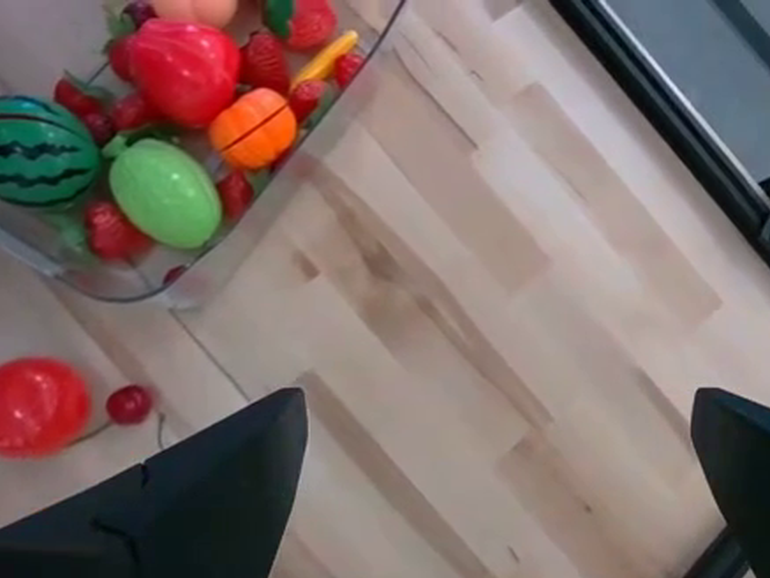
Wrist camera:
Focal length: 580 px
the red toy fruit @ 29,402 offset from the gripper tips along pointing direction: 6.5 inches
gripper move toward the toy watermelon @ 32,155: 9.3 inches to the left; 1.1 inches up; 8.3 inches forward
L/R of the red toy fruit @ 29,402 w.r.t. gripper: left
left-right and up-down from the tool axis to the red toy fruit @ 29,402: 9.3 inches to the left; 3.6 inches down
